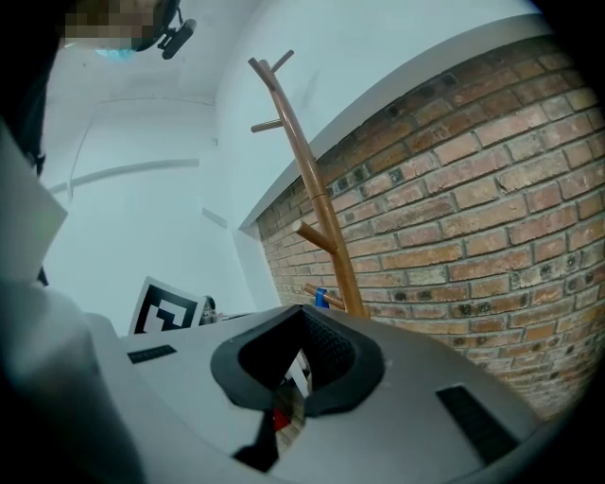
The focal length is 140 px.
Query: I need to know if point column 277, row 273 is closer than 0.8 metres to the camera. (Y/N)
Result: N.
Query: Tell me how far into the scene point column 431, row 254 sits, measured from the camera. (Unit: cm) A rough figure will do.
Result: 30 centimetres or so.
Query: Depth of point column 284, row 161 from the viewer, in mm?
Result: I'd say 457 millimetres.
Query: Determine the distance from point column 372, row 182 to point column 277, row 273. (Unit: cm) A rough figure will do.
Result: Best guess: 82 centimetres.
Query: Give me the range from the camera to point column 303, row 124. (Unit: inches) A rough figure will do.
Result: About 14 inches.
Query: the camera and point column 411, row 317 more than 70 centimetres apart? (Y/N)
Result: N.
